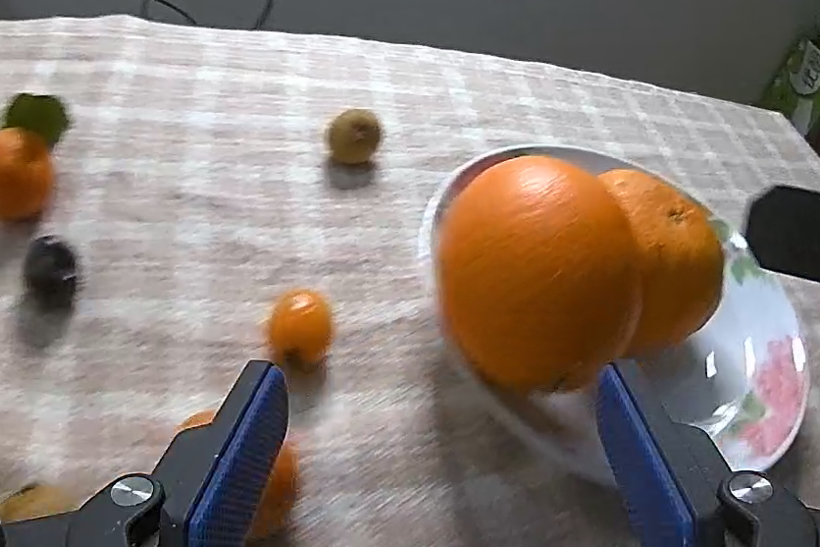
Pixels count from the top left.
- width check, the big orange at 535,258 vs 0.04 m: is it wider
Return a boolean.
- True
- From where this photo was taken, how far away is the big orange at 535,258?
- 0.161 m, roughly.
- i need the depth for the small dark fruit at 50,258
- The depth is 0.183 m.
